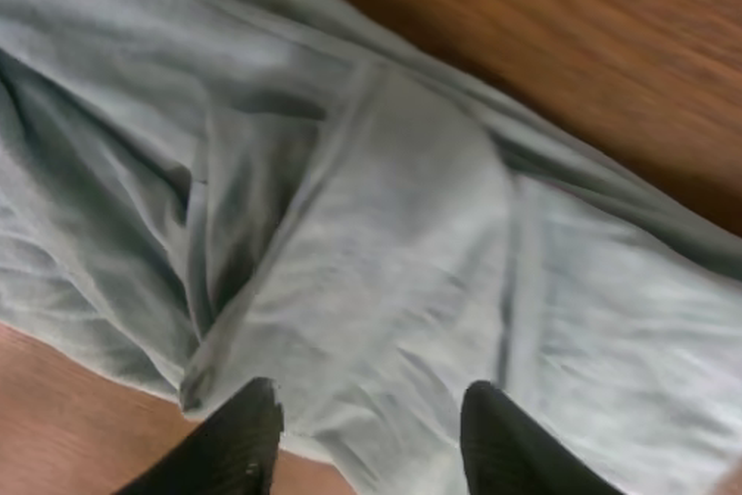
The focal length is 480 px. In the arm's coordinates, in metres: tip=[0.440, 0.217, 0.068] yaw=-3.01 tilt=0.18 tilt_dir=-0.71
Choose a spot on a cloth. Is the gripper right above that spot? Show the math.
Cloth: at (230, 195)
Where the gripper would land: (394, 273)
Offset right in the picture: about -0.052 m
Offset up in the picture: about 0.026 m
Picture right, in the arm's axes = (cos(yaw), sin(yaw)) = (cos(-3.01), sin(-3.01)) = (-0.991, -0.131)
Picture up, in the arm's axes = (-sin(yaw), cos(yaw)) = (0.131, -0.991)
Move = offset right * picture right + offset up * picture up = -0.052 * (-0.991, -0.131) + 0.026 * (0.131, -0.991) = (0.055, -0.019) m
Goal = tip + move = (0.440, 0.217) + (0.055, -0.019) = (0.495, 0.198) m
Distance to move = sqrt(0.055^2 + (-0.019)^2) = 0.058 m
Lined up (within 0.02 m)? 0.058 >= 0.02, so no
